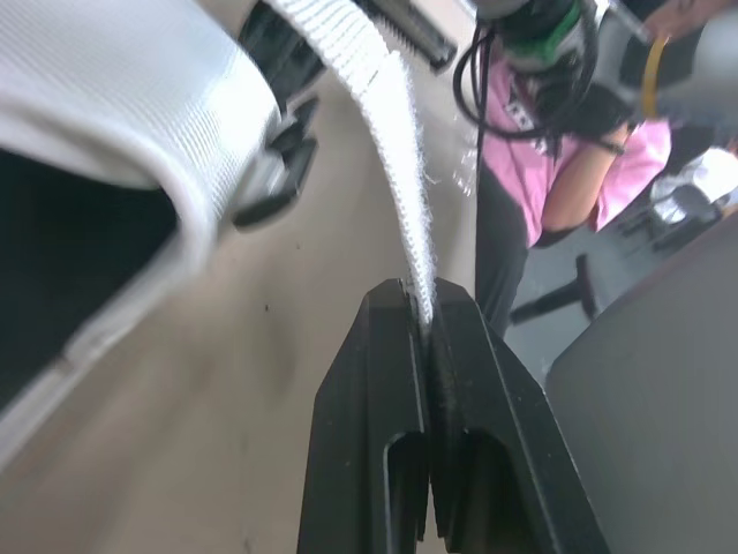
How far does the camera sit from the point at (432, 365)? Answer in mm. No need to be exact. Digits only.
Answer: 67
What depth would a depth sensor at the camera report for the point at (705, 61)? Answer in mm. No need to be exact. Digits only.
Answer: 274
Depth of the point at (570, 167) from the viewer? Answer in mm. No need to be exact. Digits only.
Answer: 993
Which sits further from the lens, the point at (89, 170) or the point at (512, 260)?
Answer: point at (512, 260)
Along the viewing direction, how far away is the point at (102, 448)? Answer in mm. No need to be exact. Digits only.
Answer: 114
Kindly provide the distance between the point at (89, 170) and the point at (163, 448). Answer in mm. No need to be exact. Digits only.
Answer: 79
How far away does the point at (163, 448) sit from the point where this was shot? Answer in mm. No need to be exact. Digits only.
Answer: 123
